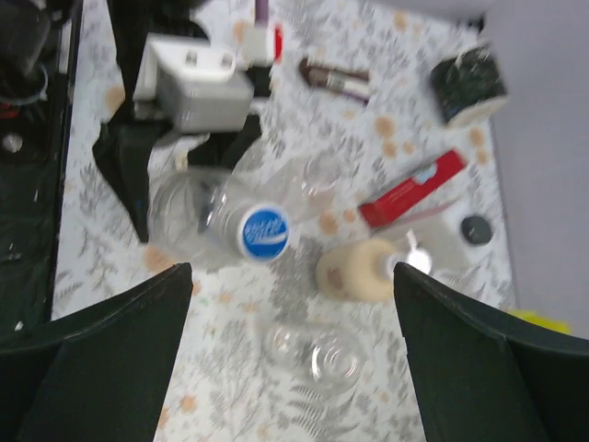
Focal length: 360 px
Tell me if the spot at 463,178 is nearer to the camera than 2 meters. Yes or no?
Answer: yes
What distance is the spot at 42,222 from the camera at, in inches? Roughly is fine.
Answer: 17
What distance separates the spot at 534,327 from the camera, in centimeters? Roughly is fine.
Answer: 8
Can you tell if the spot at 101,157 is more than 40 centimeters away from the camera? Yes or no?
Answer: no
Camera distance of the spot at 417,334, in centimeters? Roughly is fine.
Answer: 12
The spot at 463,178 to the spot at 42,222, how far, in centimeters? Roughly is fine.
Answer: 65
